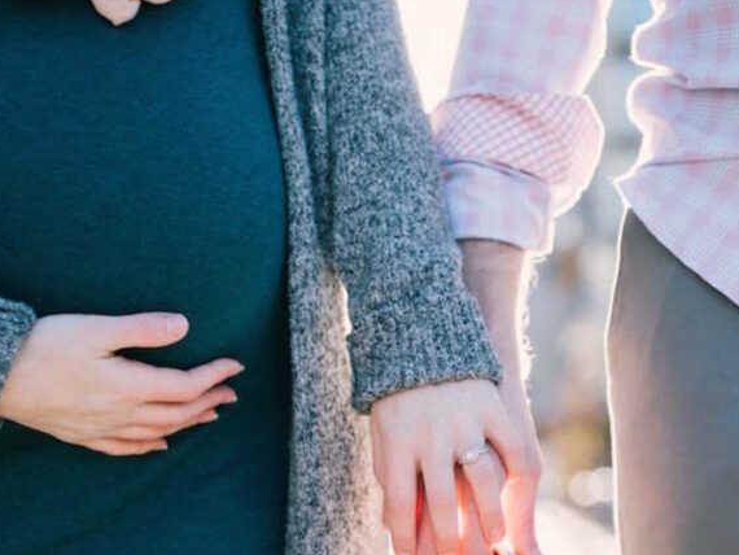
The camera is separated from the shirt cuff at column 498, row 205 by 1.35 m.
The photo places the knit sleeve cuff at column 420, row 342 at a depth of 1.26 m.
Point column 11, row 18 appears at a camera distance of 1.24 m.
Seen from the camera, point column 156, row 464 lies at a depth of 1.28 m.
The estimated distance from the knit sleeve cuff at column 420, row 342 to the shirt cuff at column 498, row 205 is 0.14 m.
